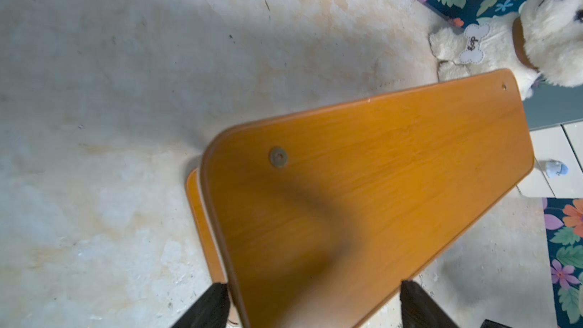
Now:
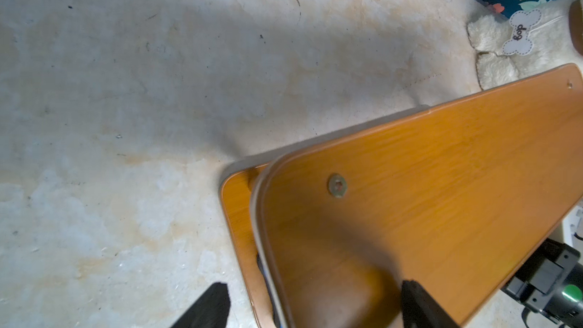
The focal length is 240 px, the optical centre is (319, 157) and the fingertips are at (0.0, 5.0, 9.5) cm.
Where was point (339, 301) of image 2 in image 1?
[281, 255]
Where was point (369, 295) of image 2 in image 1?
[309, 252]
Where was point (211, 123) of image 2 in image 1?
[178, 116]
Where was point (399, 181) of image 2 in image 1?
[336, 158]
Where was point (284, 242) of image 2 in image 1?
[227, 202]
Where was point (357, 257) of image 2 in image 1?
[297, 221]
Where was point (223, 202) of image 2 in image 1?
[189, 193]
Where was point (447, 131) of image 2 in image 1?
[386, 118]
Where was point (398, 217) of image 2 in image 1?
[337, 189]
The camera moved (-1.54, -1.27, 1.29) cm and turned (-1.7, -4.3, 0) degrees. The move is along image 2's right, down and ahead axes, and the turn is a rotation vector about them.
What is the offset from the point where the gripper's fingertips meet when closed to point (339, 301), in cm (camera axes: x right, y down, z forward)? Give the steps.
Match in image 1: (281, 255)
Lens distortion: small
With the camera's turn undone = (281, 255) rotated by (1.7, 4.3, 0) degrees = (300, 246)
Disparity in y = 246 - 301 = -55 px
Pixels from centre = 246 - 157 = 89 px
Depth = (focal length * move down - pixels from centre * move ahead) / disparity = (240 * (-1.27) - 89 * 1.29) / (-55) = (-304.8 - 114.81) / (-55) = -419.61 / (-55) = 7.6 cm
Right of the camera ~ 0.7 cm
Down from the camera ~ 4.3 cm
Offset = (right, down, depth) - fingertips = (0.7, 4.3, 7.6) - (0.0, 5.0, 9.5) = (0.7, -0.7, -1.9) cm
Between the fingers? maybe
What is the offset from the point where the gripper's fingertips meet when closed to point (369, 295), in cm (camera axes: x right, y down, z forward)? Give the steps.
Match in image 1: (309, 252)
Lens distortion: small
With the camera's turn undone = (309, 252) rotated by (1.7, 4.3, 0) degrees = (327, 244)
Disparity in y = 244 - 295 = -51 px
Pixels from centre = 244 - 157 = 87 px
Depth = (focal length * move down - pixels from centre * move ahead) / disparity = (240 * (-1.27) - 87 * 1.29) / (-51) = (-304.8 - 112.23) / (-51) = -417.03 / (-51) = 8.2 cm
Right of the camera ~ 1.7 cm
Down from the camera ~ 4.4 cm
Offset = (right, down, depth) - fingertips = (1.7, 4.4, 8.2) - (0.0, 5.0, 9.5) = (1.7, -0.6, -1.3) cm
Between the fingers? maybe
